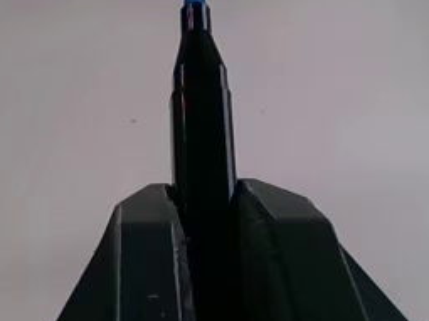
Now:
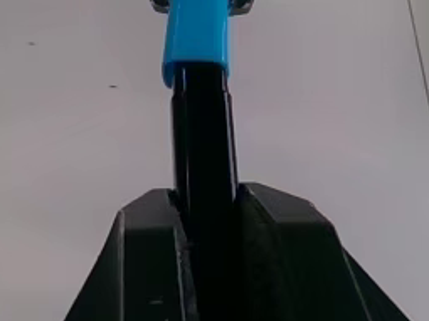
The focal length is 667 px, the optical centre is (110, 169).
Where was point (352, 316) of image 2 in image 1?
on the gripper
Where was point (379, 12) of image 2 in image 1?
out of view
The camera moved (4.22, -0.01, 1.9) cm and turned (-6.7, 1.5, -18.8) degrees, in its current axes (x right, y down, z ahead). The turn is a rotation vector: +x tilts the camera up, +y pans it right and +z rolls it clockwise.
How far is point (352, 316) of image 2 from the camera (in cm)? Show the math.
Match in image 1: it moves with the camera, so can't triangulate
Depth ≈ 6.5 cm
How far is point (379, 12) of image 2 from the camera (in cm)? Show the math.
Match in image 1: out of view, so can't triangulate
Depth ≈ 31.9 cm
